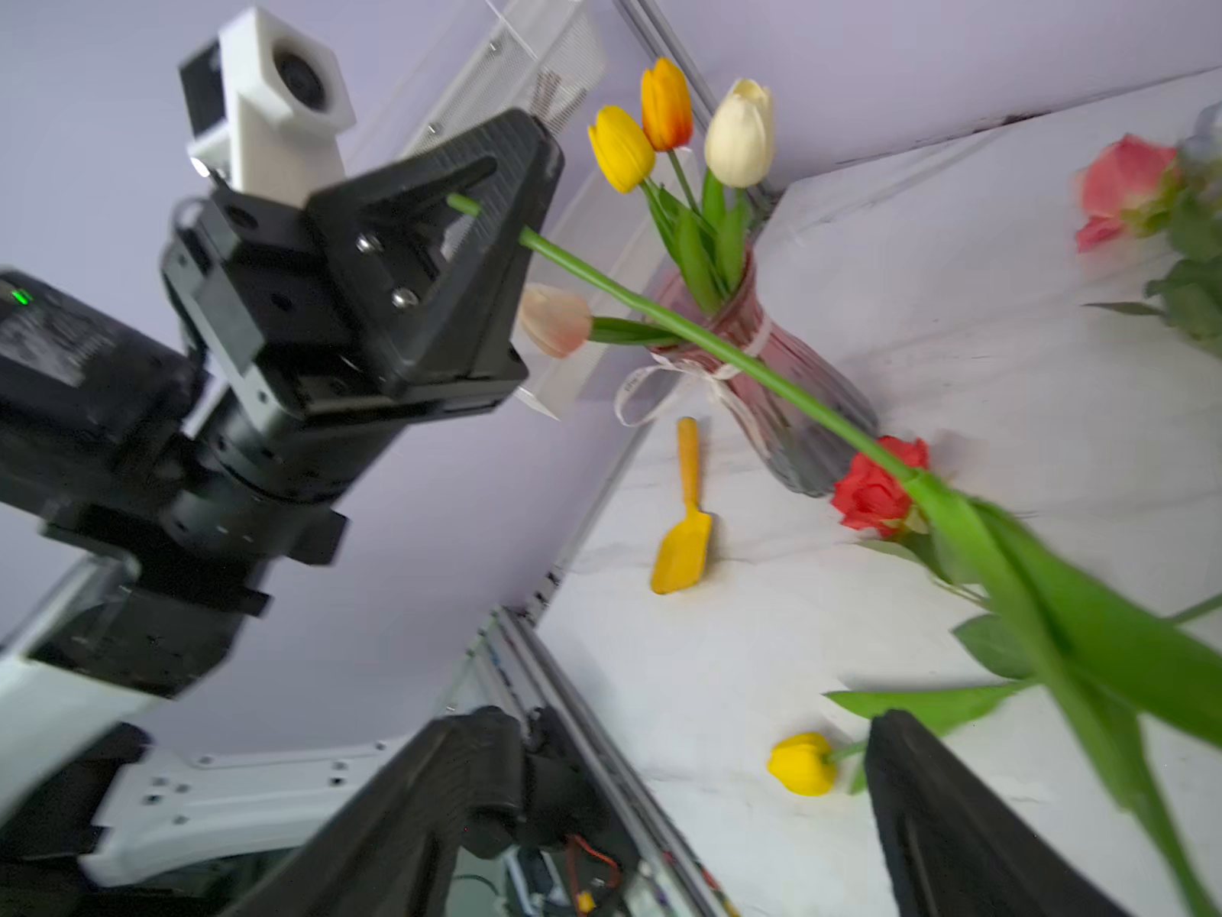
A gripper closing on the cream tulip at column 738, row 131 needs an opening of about 0.035m.
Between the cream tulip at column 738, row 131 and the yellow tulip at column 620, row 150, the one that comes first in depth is the cream tulip.
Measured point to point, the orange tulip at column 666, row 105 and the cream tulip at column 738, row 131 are 0.085m apart.
